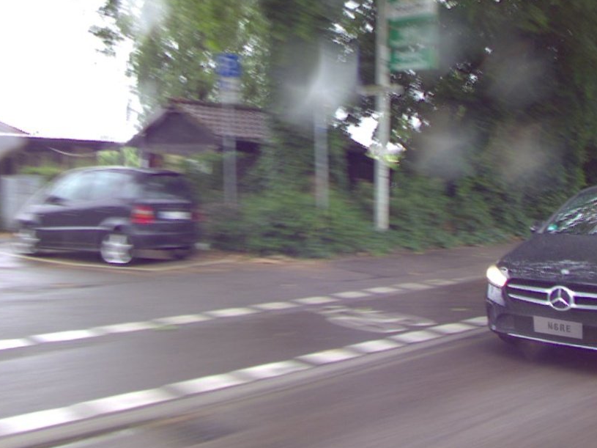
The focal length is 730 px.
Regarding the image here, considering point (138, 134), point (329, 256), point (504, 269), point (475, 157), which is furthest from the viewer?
point (138, 134)

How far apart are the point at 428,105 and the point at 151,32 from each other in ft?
47.5

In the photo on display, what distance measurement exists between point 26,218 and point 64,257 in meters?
1.71

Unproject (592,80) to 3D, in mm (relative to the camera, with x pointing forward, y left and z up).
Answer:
(16614, -6239, 2997)

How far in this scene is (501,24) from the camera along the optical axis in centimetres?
1993

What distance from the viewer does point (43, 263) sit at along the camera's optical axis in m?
10.0

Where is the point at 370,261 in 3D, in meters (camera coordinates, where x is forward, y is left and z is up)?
(11.80, -1.09, -0.56)

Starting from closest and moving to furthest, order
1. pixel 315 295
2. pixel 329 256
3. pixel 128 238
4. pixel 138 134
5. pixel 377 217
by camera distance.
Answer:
pixel 315 295, pixel 128 238, pixel 329 256, pixel 377 217, pixel 138 134

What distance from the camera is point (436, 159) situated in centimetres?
1718

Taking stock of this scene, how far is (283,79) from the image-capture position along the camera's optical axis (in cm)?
1319

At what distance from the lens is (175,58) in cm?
2777

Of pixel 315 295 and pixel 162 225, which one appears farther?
pixel 162 225

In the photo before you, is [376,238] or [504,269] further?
[376,238]

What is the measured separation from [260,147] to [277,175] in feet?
9.84

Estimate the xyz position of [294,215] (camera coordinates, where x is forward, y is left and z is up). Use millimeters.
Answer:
(12454, 96, 130)

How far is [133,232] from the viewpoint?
443 inches

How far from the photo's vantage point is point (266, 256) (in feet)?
39.1

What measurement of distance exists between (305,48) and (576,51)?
9.36 m

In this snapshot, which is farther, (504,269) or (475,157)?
(475,157)

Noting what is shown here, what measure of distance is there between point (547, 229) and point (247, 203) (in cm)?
661

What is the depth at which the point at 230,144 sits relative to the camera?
16276 millimetres

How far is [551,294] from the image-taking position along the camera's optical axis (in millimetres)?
6643

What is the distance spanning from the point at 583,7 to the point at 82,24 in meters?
11.5
